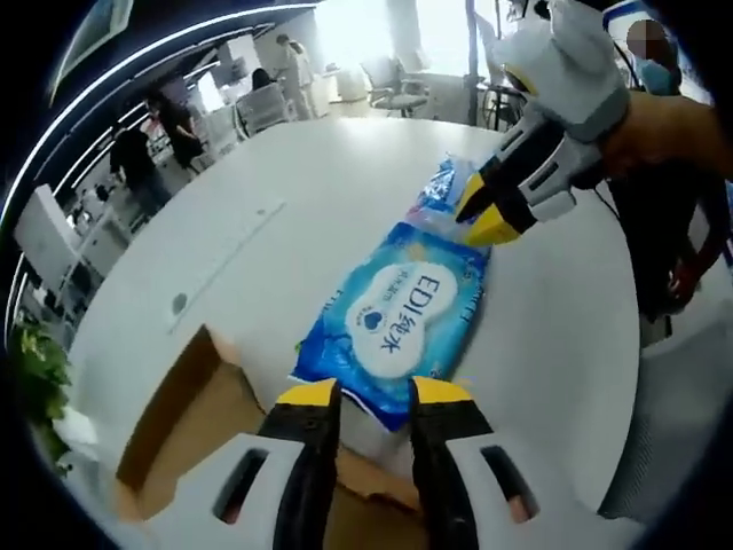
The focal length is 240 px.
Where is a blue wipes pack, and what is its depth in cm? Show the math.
Pixel: (394, 321)
Endpoints: (341, 285), (462, 351)
Size in the image = sqrt((462 - 341)^2 + (351 - 285)^2) = 138 px
Real size: about 11.8 cm
Depth = focal length * real size / size in the image = 240 * 11.8 / 138 = 20.5 cm
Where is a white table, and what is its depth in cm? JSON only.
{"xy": [550, 355], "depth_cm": 17.5}
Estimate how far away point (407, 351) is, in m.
0.174
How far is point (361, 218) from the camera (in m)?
0.328
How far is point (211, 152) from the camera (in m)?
1.664
